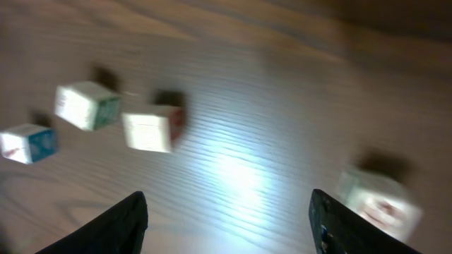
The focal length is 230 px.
The white-faced block located at <29, 140> within 9 cm of the fingers' ends? Answer yes or no.
No.
